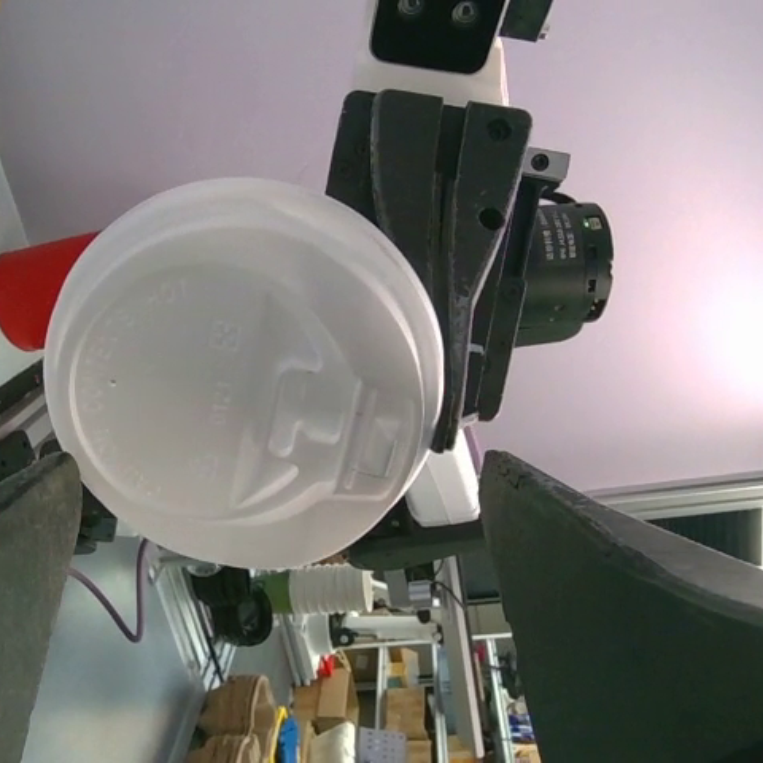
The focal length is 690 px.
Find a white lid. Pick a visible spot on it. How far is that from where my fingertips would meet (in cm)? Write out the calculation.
Where the fingertips would meet: pixel (277, 465), depth ≈ 14.9 cm
White lid: pixel (240, 366), depth ≈ 13.8 cm
Ahead = object depth − fingertip depth = 13.8 − 14.9 = -1.1 cm
Right of the fingertips ≈ -0.7 cm
Down from the fingertips ≈ -2.1 cm
Distance = √(ahead² + right² + down²) = √((-1.1)² + (-0.7)² + (-2.1)²) = 2.5 cm
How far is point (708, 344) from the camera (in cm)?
73.5
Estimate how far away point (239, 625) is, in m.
1.087
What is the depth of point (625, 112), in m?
0.665
